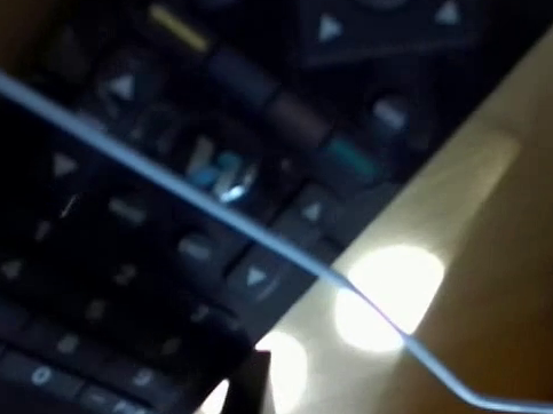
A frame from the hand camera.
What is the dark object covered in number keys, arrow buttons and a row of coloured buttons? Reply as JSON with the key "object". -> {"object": "remote control"}
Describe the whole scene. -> A black remote control with number keys, arrows and coloured buttons fills much of the blurry view. A thin, pale cord or wire runs diagonally across it and onto a tan, shiny surface. Bright spots of light reflect off that surface.
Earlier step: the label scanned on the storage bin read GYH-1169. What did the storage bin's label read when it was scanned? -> The storage bin's label read GYH-1169.
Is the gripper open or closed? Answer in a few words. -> Can't tell from this photo.
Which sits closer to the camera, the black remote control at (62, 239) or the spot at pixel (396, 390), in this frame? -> The black remote control at (62, 239).
